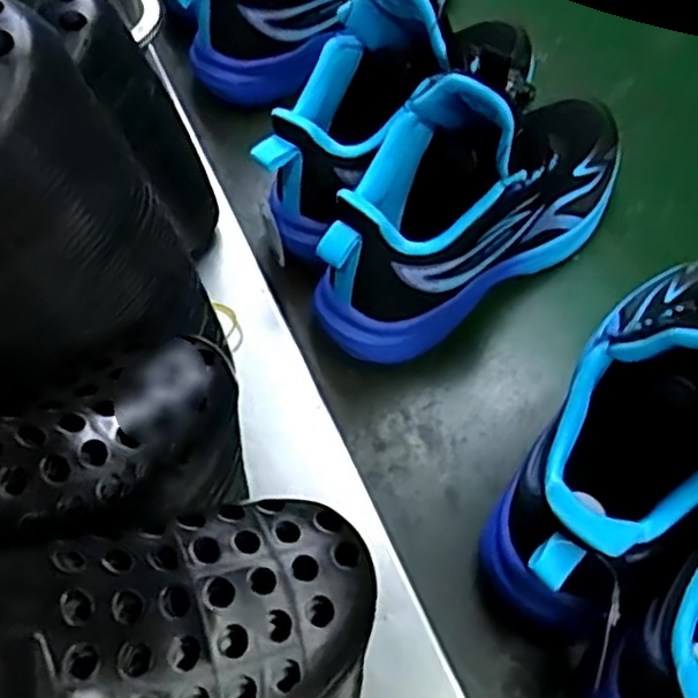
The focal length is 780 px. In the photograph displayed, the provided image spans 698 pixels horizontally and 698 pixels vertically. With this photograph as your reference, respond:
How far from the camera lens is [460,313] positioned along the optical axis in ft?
1.65

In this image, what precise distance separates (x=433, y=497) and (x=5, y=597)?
283 millimetres

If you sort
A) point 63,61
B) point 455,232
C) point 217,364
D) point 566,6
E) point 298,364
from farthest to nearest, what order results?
point 566,6
point 298,364
point 455,232
point 217,364
point 63,61

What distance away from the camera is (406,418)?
484 mm

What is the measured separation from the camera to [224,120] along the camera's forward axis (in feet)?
2.08

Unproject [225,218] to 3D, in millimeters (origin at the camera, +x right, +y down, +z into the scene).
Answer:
(-86, -91, 540)

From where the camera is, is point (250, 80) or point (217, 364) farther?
point (250, 80)

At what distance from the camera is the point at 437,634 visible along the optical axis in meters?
0.40

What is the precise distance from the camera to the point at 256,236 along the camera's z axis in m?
0.56

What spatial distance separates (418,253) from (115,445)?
0.711 feet

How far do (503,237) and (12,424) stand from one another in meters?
0.31

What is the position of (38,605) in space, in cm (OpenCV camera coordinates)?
(-8.5, 7.0, 21.3)

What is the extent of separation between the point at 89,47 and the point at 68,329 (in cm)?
13.0

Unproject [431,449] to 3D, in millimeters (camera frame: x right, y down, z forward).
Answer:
(50, 61, 472)

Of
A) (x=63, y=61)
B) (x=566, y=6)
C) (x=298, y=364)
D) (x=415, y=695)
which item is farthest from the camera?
(x=566, y=6)

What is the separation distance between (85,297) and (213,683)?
162 millimetres

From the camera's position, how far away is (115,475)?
0.911 feet

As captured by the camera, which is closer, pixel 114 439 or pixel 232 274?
pixel 114 439

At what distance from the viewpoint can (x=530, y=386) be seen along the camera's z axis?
0.50 metres

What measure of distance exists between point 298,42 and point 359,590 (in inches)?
18.36

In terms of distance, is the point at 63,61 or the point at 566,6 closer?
the point at 63,61

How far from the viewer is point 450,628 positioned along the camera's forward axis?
41.7 centimetres

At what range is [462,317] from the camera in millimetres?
508
